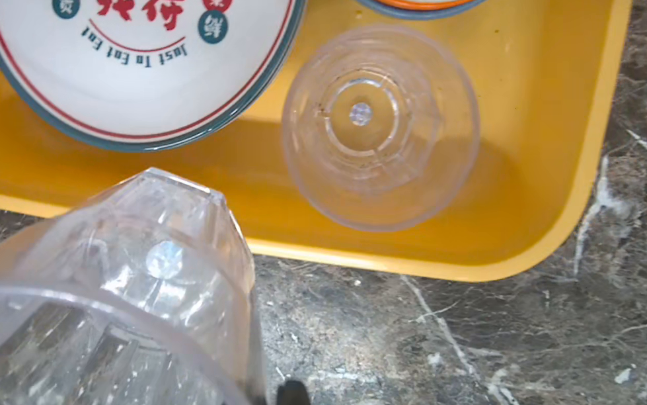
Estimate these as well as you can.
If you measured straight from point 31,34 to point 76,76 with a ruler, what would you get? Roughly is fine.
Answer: about 4 cm
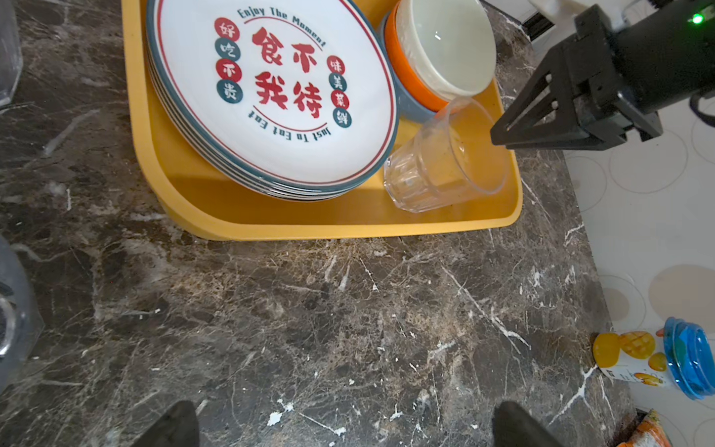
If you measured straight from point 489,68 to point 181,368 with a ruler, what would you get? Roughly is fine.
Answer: about 37 cm
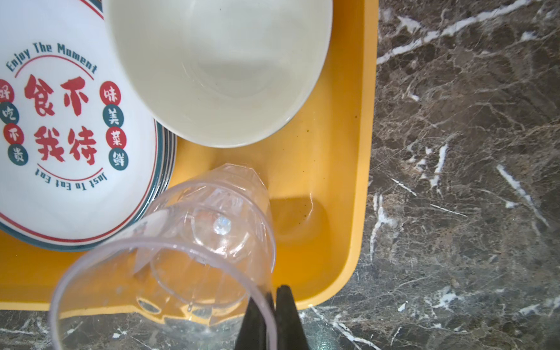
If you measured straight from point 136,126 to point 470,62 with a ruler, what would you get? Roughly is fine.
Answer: about 28 cm
